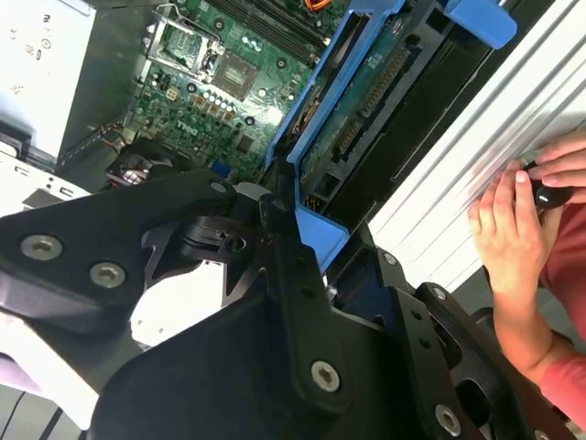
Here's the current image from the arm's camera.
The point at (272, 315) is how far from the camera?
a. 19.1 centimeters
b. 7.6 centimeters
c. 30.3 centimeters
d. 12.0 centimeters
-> b
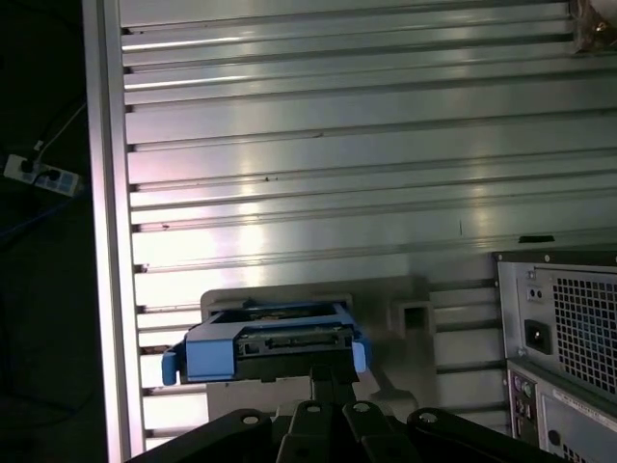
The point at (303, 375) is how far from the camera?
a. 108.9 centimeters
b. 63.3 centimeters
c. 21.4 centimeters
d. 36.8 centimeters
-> c
